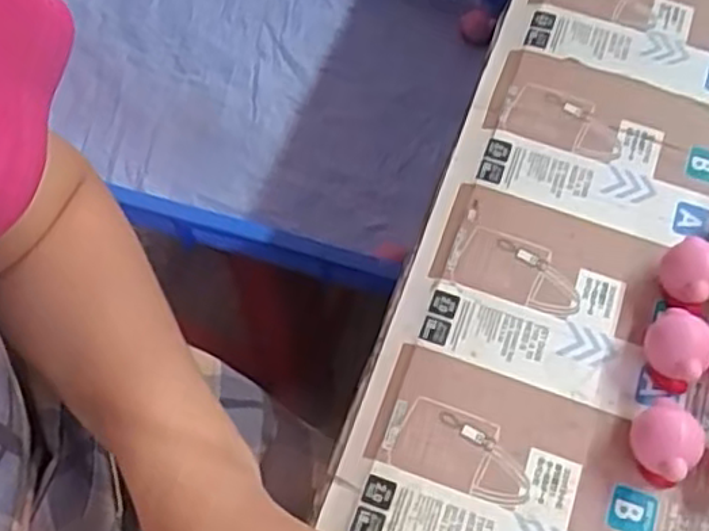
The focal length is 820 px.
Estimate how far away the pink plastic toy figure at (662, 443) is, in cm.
35.3
